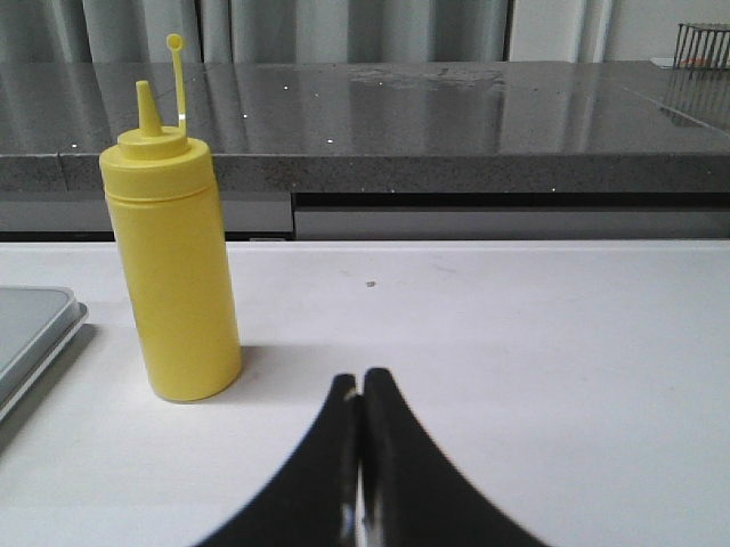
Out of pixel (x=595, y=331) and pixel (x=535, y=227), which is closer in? Pixel (x=595, y=331)
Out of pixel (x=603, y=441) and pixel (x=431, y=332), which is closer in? Pixel (x=603, y=441)
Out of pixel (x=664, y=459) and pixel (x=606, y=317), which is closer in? Pixel (x=664, y=459)
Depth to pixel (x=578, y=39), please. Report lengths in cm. 102.2 cm
